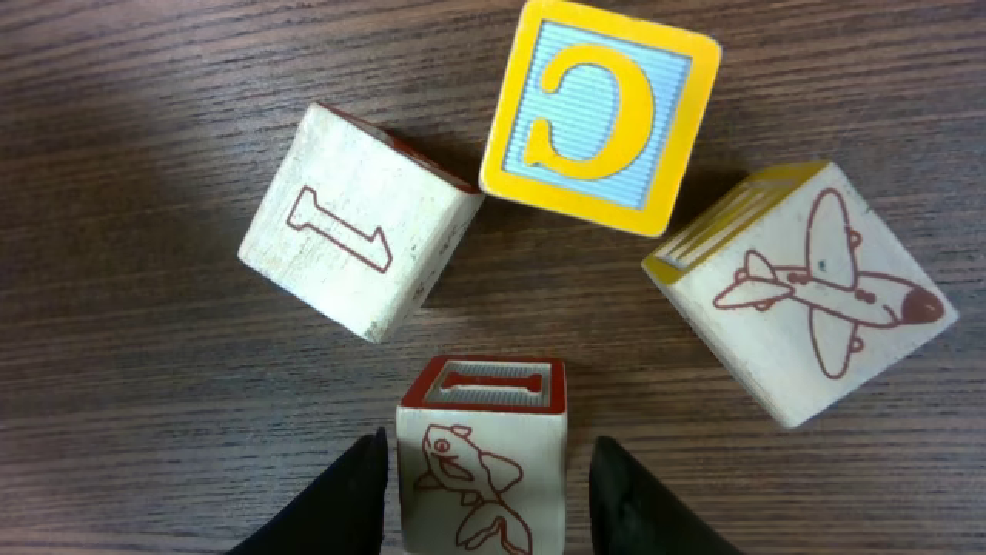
Which horizontal side of the yellow cube at (610, 74) does the robot's hand occupy in the photo? left
If the robot picked up the white cube at (481, 410) and carried it over to the yellow cube at (610, 74), would it move up or down in the image? up
